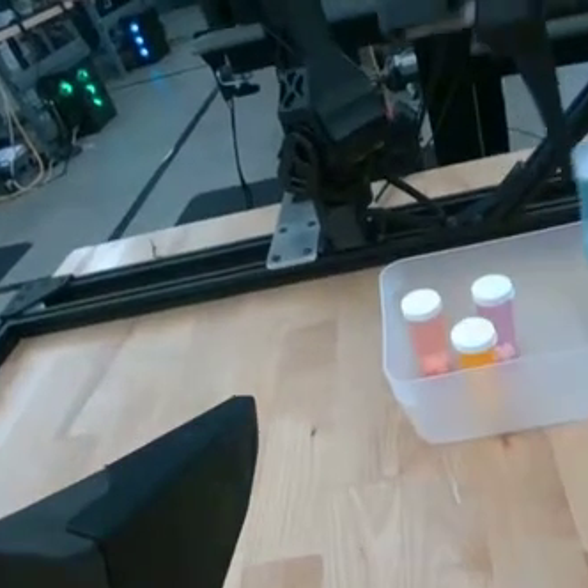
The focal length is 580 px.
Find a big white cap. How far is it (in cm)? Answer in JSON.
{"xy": [493, 291], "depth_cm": 36.8}
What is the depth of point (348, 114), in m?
0.460
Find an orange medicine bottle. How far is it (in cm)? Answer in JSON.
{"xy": [473, 333], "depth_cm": 34.1}
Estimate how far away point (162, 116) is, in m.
4.313
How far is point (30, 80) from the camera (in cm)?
409.1
